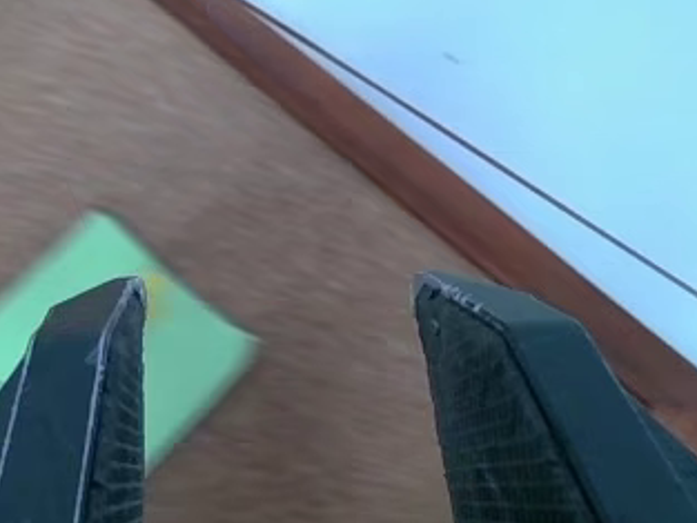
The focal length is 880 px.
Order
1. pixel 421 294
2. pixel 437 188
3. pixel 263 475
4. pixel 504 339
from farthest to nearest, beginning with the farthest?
1. pixel 437 188
2. pixel 263 475
3. pixel 421 294
4. pixel 504 339

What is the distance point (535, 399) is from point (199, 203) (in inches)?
6.24

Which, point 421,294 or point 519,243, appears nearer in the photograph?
point 421,294

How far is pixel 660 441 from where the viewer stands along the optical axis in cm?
6.9

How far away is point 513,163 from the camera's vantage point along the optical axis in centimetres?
25.8

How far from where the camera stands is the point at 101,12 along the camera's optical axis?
245mm

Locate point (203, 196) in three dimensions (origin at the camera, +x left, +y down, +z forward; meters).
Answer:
(0.037, -0.016, 0.220)

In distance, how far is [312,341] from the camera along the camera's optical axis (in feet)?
0.67

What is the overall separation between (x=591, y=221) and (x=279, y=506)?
0.12 metres

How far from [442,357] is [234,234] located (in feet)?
0.42

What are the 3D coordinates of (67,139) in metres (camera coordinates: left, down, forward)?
(0.073, -0.032, 0.221)

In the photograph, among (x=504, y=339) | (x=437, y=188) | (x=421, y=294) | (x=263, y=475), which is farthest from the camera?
(x=437, y=188)

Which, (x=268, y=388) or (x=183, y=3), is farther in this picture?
(x=183, y=3)

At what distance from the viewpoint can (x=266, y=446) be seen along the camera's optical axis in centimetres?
19.0

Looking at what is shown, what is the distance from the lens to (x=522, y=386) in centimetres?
7.3

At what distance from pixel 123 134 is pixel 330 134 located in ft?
0.18

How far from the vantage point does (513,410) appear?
0.244 feet

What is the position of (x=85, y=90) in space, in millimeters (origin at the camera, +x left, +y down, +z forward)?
(71, -47, 230)

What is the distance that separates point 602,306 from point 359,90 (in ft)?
0.30

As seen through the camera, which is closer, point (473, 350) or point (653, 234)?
point (473, 350)

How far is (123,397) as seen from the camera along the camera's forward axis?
0.08 m

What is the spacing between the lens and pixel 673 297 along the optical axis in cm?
24.5
